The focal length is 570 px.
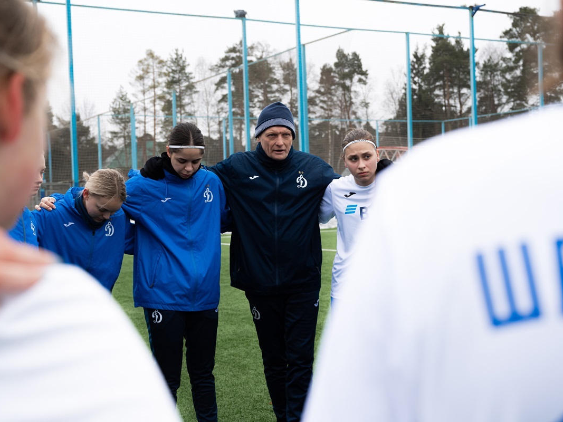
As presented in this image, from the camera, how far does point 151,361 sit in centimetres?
67

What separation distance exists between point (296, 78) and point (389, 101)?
7.17 metres

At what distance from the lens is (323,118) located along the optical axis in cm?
1783

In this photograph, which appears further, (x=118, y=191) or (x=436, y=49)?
(x=436, y=49)

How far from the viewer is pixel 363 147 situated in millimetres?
4161

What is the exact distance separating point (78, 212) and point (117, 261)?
0.42 metres

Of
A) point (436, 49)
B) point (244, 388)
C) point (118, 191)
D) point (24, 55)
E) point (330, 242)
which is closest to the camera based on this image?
point (24, 55)

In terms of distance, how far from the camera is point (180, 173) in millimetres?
3993

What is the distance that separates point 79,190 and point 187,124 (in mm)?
986

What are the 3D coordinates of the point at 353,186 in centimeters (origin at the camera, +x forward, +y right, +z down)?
(419, 53, -18)

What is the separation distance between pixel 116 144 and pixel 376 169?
1552cm

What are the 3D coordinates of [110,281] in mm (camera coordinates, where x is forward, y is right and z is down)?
(3980, -1183, 486)

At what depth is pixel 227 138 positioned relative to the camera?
18382 millimetres

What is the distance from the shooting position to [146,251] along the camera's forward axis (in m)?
3.94

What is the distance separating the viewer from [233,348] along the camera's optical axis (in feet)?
19.3

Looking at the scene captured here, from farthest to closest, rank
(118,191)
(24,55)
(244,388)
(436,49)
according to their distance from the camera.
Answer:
(436,49) → (244,388) → (118,191) → (24,55)

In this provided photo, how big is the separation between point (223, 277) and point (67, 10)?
4780 mm

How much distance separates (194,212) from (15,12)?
3.36 meters

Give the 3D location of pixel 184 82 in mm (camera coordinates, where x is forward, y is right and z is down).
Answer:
(17538, -2939, -3929)

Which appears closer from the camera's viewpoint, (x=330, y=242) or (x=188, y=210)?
(x=188, y=210)

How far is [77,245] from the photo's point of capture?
382 cm

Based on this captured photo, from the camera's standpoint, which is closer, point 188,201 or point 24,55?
point 24,55

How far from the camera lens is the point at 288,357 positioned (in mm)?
4039
